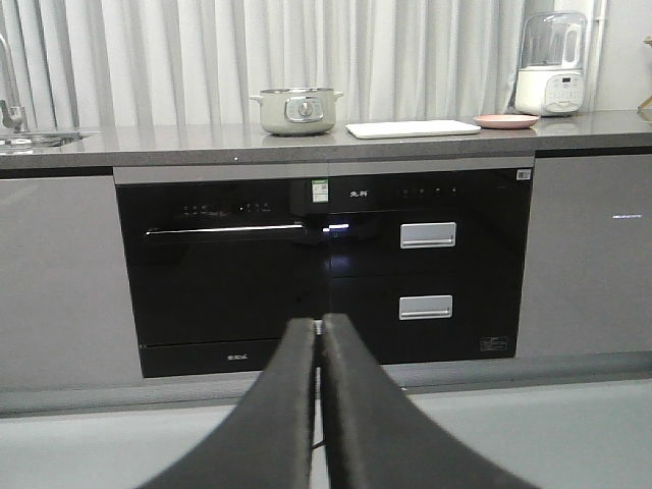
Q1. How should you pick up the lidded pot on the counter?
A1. I should hold it by both side handles and keep it level so the lid stays on.

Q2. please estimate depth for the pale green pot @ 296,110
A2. The pale green pot @ 296,110 sits about 1.51 metres away.

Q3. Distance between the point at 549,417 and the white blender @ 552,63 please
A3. roughly 1.22 metres

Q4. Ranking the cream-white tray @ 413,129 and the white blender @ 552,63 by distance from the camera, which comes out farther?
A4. The white blender is further.

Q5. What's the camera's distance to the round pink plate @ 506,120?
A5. 1.54 metres from the camera.

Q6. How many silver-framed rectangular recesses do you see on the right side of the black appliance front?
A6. Two

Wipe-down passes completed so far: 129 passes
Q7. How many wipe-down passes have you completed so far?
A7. I have completed 129 passes so far.

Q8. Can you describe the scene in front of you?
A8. I'm looking at a kitchen counter with grey cabinets and a black built-in appliance below it. A lidded pot, a flat white board, a pinkish dish and a blender sit on the worktop, with a tap at the far left. Behind them is a pale wall with vertical panels.

